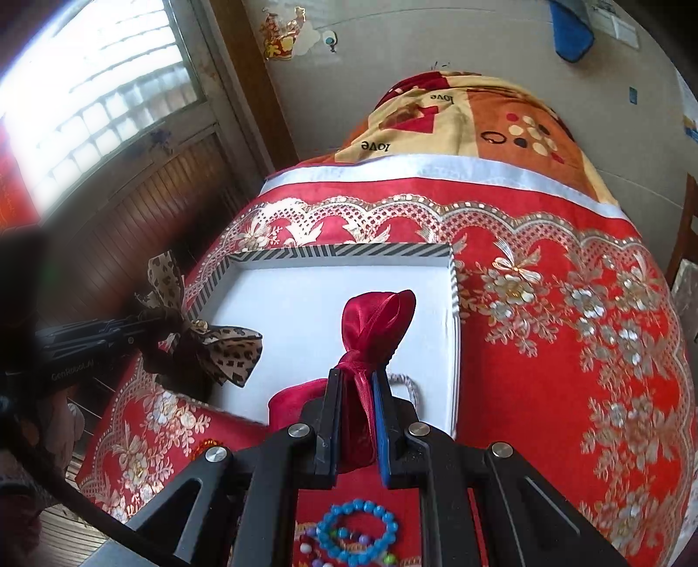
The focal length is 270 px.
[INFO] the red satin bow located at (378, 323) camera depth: 12.4 centimetres
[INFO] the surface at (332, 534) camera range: 15.8 centimetres
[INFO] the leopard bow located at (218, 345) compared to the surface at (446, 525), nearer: the surface at (446, 525)
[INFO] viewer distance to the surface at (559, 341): 22.0 centimetres
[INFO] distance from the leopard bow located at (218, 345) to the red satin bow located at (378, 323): 13.9 centimetres
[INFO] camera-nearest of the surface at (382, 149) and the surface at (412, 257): the surface at (412, 257)
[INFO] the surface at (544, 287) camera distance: 26.5 centimetres
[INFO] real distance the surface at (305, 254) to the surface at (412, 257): 14.0 centimetres
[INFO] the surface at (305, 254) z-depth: 35.1 centimetres
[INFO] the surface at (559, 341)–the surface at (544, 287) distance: 7.7 centimetres
